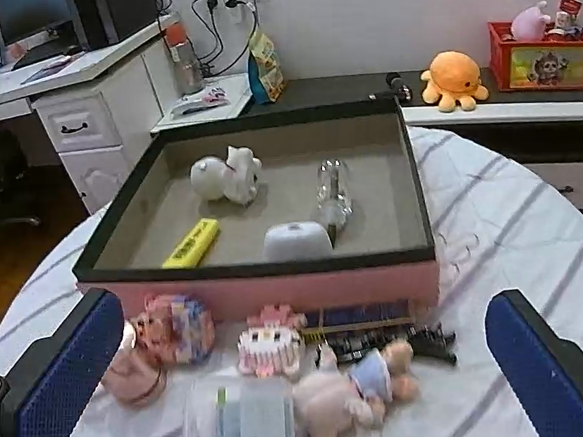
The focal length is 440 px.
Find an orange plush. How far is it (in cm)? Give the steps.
Position in the image: (452, 80)
Endpoints: (452, 51), (456, 106)
Apparent size = sqrt((456 - 452)^2 + (106 - 51)^2) = 55 px
True size: about 15.2 cm
Distance from the camera = focal length * true size / apparent size = 440 * 15.2 / 55 = 121.6 cm
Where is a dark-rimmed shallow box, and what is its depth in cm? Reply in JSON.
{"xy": [381, 259], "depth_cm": 26.9}
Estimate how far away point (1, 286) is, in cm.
146.3
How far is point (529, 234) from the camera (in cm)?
32.0
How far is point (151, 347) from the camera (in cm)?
28.0
